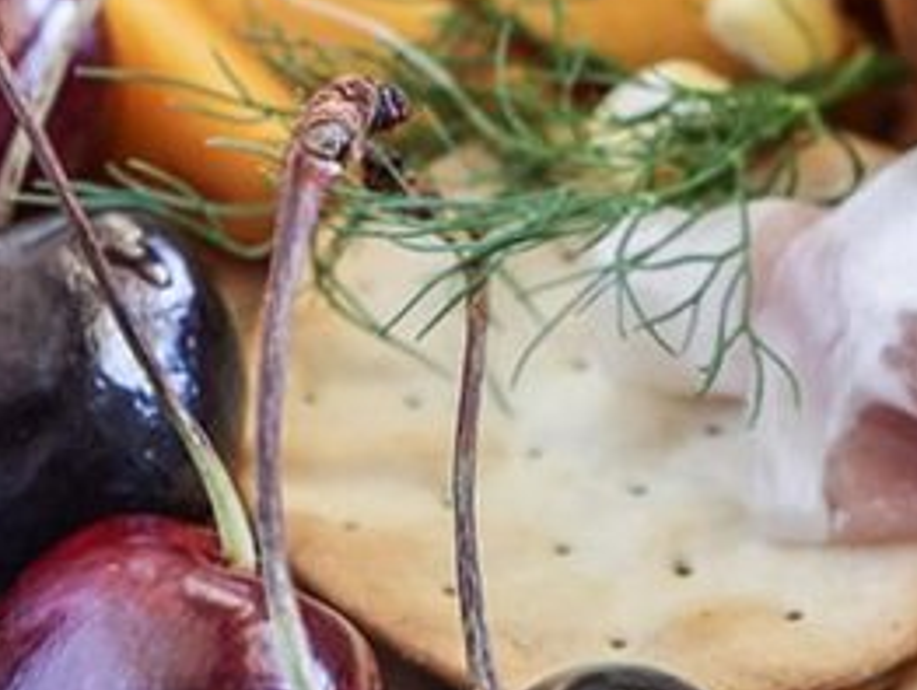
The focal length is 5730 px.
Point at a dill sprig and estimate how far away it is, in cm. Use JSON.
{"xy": [544, 169], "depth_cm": 35.5}
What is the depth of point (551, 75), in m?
0.366
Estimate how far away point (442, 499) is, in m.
0.336
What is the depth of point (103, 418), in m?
0.325
